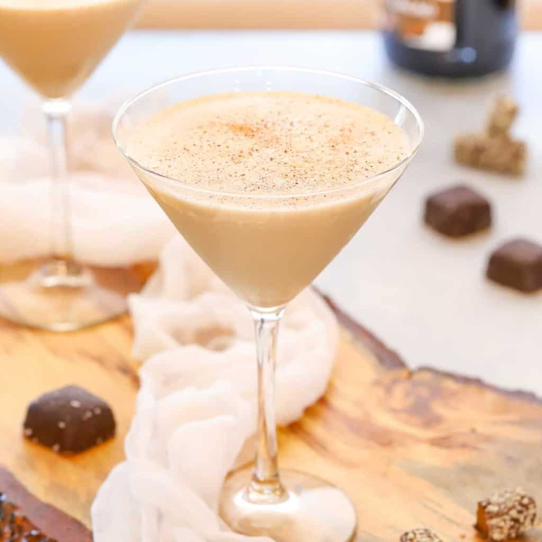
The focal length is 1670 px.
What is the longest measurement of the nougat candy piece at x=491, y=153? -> 3.6 cm.
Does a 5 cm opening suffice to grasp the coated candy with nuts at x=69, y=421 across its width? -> Yes.
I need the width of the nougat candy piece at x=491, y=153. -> 1.6 cm.
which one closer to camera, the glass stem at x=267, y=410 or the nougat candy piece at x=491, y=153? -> The glass stem.
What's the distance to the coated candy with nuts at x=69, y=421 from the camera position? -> 61.5 cm.
